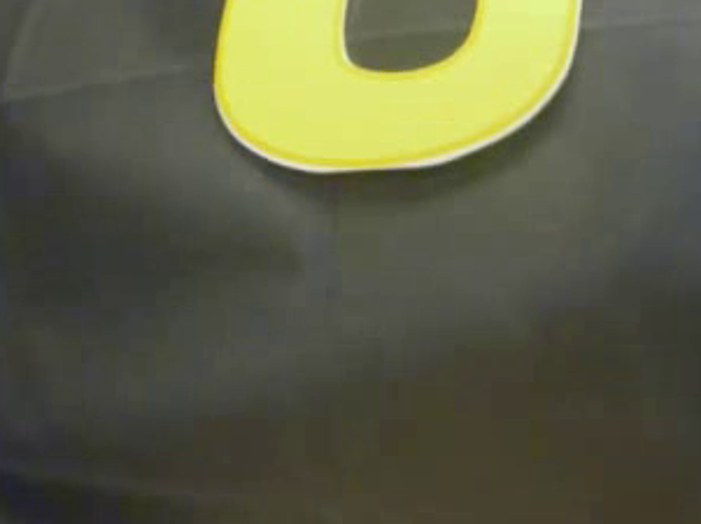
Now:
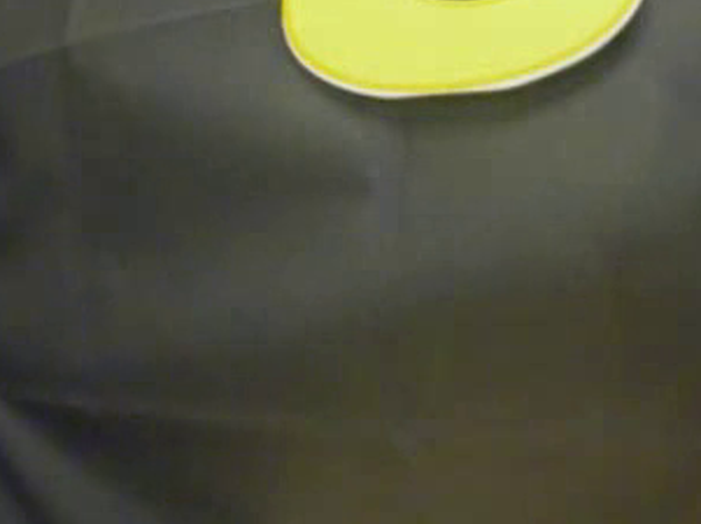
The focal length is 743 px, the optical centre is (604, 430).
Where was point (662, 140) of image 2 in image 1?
[585, 216]
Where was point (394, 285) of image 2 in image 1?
[323, 358]
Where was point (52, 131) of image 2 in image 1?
out of view
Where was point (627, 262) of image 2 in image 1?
[551, 336]
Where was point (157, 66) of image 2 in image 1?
[94, 129]
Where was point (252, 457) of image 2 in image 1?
out of view
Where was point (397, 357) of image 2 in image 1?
[326, 430]
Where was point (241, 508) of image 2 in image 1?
out of view
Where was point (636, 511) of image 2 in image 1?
out of view
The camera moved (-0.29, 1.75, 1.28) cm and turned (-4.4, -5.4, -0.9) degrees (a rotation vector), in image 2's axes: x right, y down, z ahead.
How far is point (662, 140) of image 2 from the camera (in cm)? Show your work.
In image 1: (585, 216)
Lens distortion: too large to triangulate
Depth by eye: about 48.2 cm
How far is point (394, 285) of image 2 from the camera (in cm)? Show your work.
In image 1: (323, 358)
Lens distortion: too large to triangulate
Depth by eye: about 54.0 cm
